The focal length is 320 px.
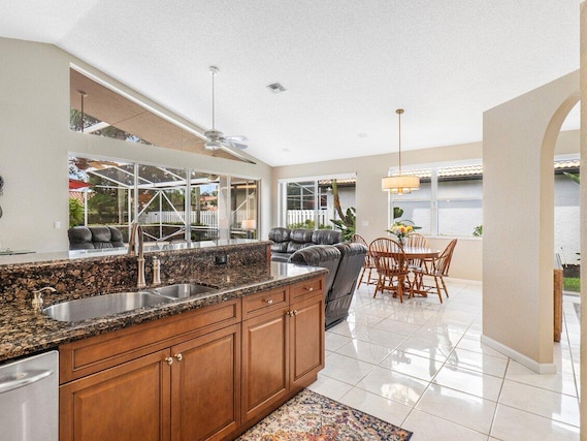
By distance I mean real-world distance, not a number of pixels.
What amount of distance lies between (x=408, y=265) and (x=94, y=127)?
5732 mm

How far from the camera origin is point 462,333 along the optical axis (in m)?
3.63

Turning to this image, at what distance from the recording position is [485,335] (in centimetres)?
333

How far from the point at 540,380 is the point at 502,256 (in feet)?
3.39

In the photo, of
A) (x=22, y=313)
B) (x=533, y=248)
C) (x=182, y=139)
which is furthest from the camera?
(x=182, y=139)

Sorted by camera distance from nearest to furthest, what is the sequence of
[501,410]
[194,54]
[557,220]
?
[501,410], [194,54], [557,220]

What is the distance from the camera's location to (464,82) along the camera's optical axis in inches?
164

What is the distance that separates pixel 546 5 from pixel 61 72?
624cm

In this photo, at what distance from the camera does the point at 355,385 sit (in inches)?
98.3

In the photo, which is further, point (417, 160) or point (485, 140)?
point (417, 160)

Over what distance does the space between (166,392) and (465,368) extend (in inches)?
99.3

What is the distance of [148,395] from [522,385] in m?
2.69

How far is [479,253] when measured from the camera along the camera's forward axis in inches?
241

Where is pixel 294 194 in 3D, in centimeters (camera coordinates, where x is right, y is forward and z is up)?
(1, 880, 71)

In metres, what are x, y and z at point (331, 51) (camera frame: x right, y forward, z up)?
(0.46, 3.92, 2.05)

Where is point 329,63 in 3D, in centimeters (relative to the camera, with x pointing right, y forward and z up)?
(46, 417, 203)

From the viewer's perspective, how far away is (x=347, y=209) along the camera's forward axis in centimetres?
791

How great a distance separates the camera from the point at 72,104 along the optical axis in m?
5.22

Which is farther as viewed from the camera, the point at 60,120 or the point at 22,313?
the point at 60,120

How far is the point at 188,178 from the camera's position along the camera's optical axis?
6.96 metres

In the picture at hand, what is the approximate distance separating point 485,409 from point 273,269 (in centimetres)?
173

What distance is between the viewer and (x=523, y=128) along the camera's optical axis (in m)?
2.84

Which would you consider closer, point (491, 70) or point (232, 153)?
point (491, 70)
